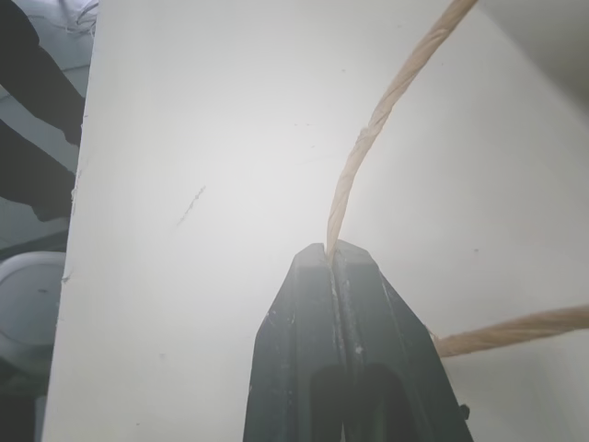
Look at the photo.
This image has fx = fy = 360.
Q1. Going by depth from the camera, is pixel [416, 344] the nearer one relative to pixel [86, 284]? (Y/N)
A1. Y.

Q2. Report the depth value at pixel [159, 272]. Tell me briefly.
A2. It's about 4.4 inches away.

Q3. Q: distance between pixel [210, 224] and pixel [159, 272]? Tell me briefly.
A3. Close to 0.8 inches.

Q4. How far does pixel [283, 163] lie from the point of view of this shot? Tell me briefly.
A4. 4.8 inches, roughly.

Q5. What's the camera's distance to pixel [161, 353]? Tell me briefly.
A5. Roughly 3.9 inches from the viewpoint.

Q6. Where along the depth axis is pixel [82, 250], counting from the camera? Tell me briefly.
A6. 4.7 inches or so.

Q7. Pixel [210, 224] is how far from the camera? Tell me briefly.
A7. 4.6 inches from the camera.

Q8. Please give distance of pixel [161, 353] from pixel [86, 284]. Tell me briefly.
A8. Estimated: 1.4 inches.

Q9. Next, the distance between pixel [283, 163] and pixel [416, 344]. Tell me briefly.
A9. About 3.0 inches.

